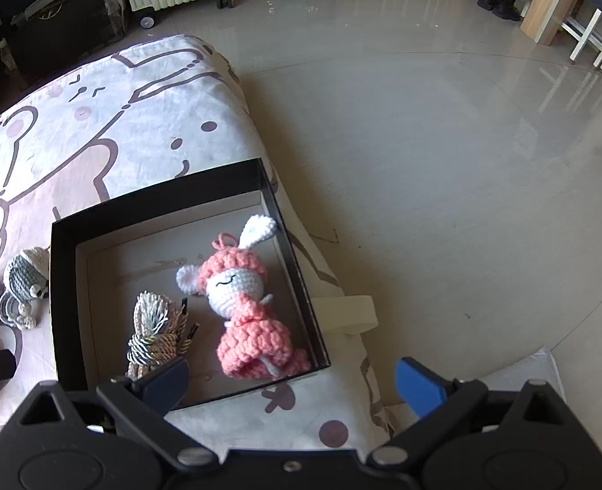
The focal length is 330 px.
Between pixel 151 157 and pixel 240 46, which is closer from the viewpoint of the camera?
pixel 151 157

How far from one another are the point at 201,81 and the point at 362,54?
1.701ft

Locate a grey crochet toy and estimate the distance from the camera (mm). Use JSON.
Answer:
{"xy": [22, 276], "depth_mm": 240}

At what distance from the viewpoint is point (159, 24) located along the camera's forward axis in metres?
0.86

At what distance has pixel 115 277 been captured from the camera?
28.5 centimetres

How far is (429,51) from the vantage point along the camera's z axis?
80.3 centimetres

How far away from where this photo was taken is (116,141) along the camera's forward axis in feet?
1.21

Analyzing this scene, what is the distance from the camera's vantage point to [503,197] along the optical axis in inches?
22.47

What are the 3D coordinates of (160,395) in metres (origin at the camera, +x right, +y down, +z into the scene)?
(-0.046, 0.048, 0.094)

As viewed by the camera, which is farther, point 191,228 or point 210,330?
point 191,228

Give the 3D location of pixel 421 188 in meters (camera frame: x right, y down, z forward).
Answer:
(0.213, -0.104, 0.563)

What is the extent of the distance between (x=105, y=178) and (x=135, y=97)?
157 millimetres

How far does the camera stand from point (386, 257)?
0.50m

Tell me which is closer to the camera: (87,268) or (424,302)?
(87,268)

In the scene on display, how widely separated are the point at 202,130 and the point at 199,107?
48mm

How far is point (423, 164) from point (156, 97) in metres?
0.47

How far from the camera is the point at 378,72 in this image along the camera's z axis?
72.1cm

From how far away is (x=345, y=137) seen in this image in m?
0.61

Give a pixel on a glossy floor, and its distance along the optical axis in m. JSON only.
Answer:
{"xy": [444, 169], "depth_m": 0.588}

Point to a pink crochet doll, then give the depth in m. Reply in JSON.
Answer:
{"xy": [244, 299], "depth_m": 0.222}

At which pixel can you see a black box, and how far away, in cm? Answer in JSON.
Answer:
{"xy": [65, 281], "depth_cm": 23.5}
